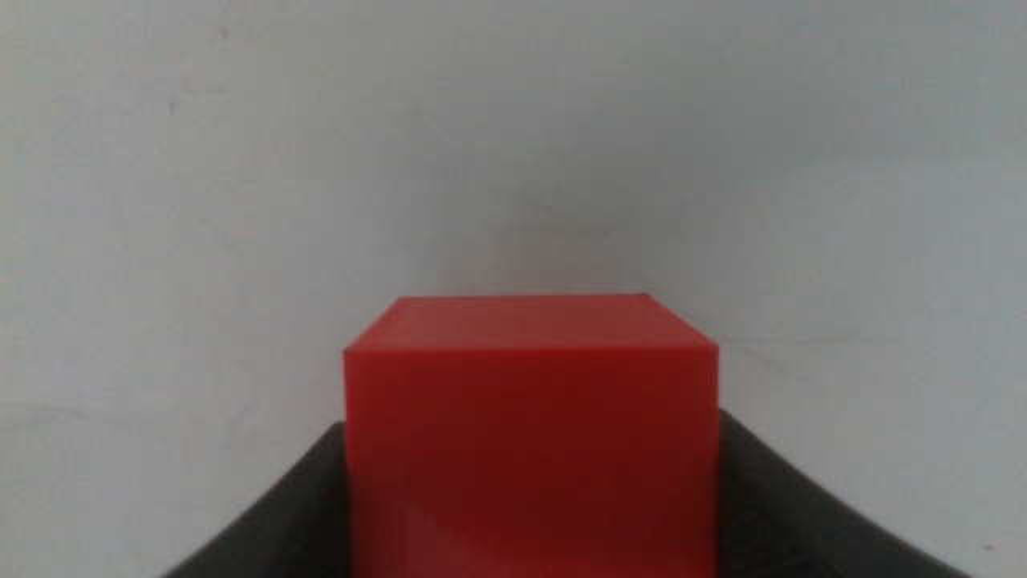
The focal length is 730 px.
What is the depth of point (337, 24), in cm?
16.8
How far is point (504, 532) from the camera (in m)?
0.10
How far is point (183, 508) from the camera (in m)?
0.17
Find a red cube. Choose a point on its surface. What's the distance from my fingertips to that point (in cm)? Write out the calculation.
Where the fingertips would meet: at (537, 478), depth ~ 11.9 cm
Red cube: at (533, 427), depth ~ 9.6 cm
Forward = object depth - fingertip depth = 9.6 - 11.9 = -2.3 cm
Right of the fingertips ~ -0.1 cm
Down from the fingertips ~ -1.3 cm
Straight-line distance = sqrt(forward**2 + right**2 + down**2) = sqrt((-2.3)**2 + (-0.1)**2 + (-1.3)**2) = 2.6 cm
